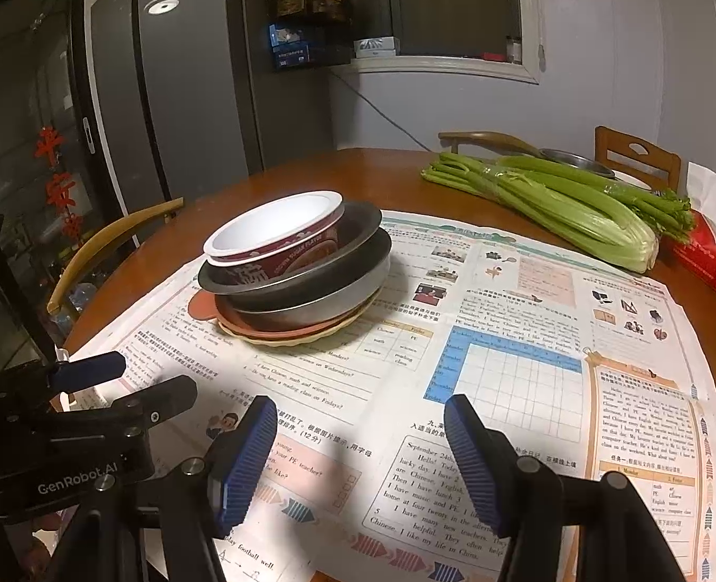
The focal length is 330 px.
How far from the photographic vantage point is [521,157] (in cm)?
52.2

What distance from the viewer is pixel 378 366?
214 mm

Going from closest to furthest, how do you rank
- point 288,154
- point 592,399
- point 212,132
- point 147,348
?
point 592,399 → point 147,348 → point 212,132 → point 288,154

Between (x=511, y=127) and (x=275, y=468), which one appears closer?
(x=275, y=468)

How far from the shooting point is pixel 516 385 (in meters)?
0.190

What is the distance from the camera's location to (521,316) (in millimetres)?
243

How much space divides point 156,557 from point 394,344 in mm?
215

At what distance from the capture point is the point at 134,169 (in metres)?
1.139

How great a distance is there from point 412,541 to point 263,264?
0.177 metres

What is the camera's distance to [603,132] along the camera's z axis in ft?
2.756

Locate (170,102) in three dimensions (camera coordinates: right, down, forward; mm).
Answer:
(-668, -693, 874)

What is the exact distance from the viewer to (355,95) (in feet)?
4.322

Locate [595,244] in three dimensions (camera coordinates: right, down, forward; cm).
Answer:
(29.0, -6.3, 31.6)

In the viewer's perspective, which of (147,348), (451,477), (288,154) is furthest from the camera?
(288,154)

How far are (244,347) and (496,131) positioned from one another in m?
1.407

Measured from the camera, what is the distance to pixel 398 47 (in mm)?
1137

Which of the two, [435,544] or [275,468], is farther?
[275,468]

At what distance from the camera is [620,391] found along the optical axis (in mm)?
171

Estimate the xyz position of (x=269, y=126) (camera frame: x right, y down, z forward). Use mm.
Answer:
(-307, -578, 998)

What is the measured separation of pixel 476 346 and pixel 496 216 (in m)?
0.260

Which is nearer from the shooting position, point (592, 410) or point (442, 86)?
point (592, 410)

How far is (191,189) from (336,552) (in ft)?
4.164

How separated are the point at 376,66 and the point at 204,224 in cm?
121.8
